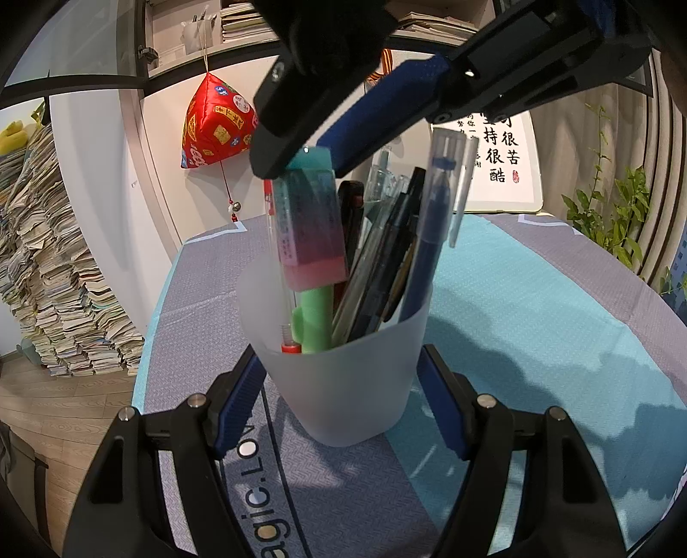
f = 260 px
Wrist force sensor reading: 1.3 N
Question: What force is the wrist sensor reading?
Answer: The wrist force sensor reads 1.3 N.

Question: Please identify which of the spot at pixel column 489, row 134 and the teal-to-pink eraser near column 311, row 219 is nearest the camera.
Answer: The teal-to-pink eraser near column 311, row 219 is the nearer one.

Question: Depth to the framed calligraphy board near column 494, row 162, please. Give it in centimetres.
Answer: About 32.0 centimetres.

Question: At what distance from the camera does the hanging red ornament near column 214, row 124 appear, in centimetres?
Answer: It's 33.6 centimetres away.

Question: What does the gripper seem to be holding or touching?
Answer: A teal and pink eraser

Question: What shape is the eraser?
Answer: A rectangular block

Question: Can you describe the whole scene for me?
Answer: A frosted cup full of pens and other stationery stands on a grey and teal tablecloth, with dark gripper parts around it. Behind it are a hanging red ornament, a white board with Chinese writing, a green plant and curtains. A tall stack of papers stands on the left above a wooden floor.

Question: Kindly provide the distance between the teal-to-pink eraser near column 311, row 219 and the framed calligraphy board near column 494, row 162. Give it in centimetres.
Answer: 37.1 centimetres or so.

